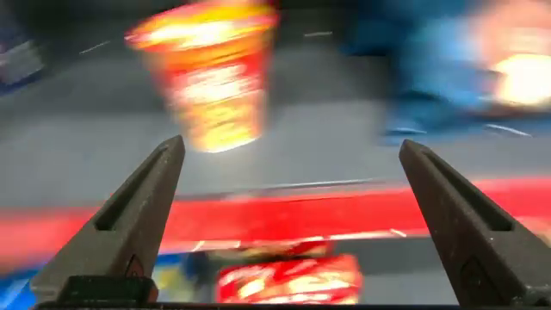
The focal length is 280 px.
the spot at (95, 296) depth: 2 inches
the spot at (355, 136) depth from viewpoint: 10 inches
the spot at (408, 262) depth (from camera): 22 inches
